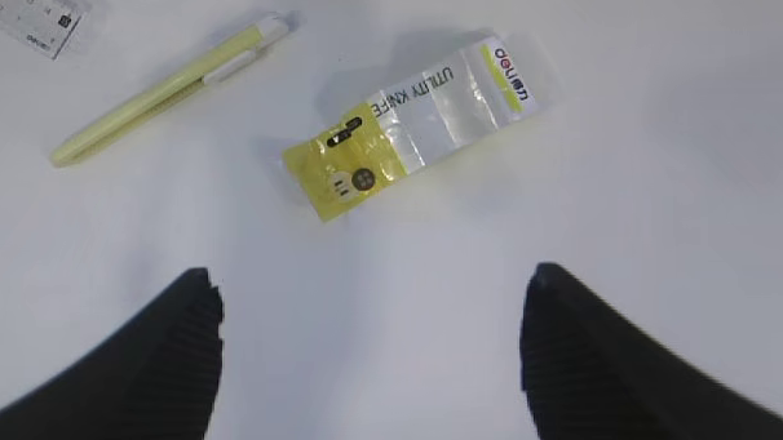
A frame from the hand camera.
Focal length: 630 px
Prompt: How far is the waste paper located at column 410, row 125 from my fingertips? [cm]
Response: 16.3 cm

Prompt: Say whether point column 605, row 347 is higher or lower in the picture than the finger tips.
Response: lower

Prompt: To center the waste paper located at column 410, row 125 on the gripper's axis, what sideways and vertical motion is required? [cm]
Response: right: 2.2 cm, then down: 3.1 cm

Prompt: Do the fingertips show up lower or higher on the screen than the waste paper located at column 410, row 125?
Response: lower

